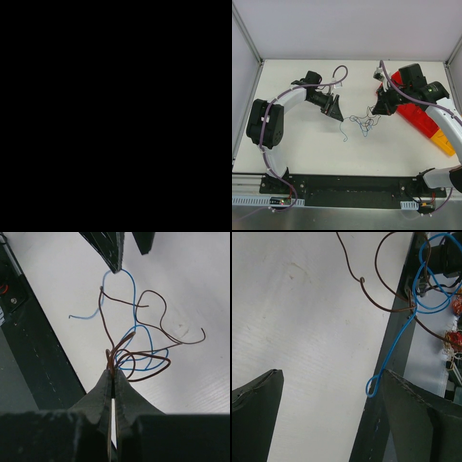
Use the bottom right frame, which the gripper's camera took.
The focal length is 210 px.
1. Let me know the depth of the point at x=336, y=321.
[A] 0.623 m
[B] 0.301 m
B
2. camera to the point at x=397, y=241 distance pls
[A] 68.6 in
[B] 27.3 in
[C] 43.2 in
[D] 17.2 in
D
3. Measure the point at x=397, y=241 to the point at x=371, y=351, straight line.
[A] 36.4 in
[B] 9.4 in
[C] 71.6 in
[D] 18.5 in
B
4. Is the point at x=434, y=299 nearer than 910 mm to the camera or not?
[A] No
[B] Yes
B
